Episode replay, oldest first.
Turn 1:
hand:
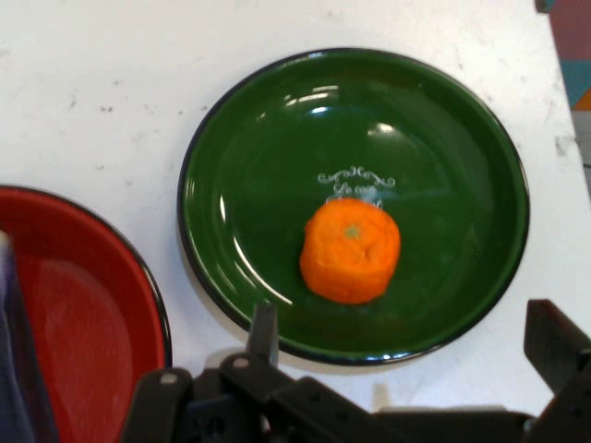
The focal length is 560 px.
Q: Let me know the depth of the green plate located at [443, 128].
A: about 401 mm
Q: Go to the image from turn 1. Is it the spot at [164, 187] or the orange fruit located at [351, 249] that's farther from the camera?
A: the spot at [164, 187]
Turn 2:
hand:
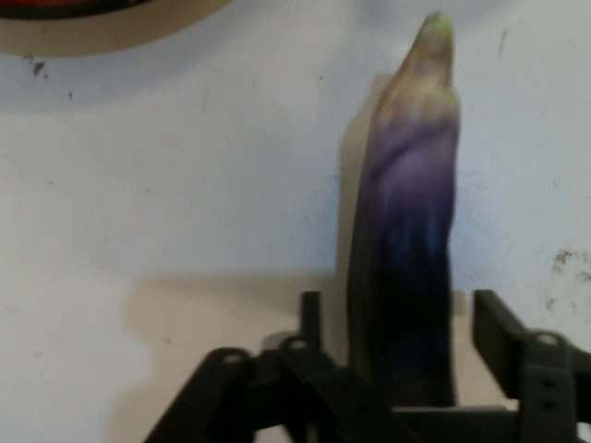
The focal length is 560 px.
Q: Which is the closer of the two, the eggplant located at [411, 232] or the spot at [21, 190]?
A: the eggplant located at [411, 232]
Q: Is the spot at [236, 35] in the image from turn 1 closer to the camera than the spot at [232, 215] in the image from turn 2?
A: no
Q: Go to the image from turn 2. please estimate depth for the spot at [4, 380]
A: about 220 mm
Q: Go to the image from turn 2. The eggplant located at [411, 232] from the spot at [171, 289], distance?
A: about 99 mm
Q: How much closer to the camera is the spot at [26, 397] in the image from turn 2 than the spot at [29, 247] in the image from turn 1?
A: 149 mm
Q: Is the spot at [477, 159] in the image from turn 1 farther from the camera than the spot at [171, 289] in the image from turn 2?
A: yes
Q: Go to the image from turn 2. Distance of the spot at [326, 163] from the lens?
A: about 220 mm
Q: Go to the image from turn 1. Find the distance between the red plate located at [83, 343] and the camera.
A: about 351 mm
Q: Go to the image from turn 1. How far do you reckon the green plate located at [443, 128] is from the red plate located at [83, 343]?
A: about 281 mm
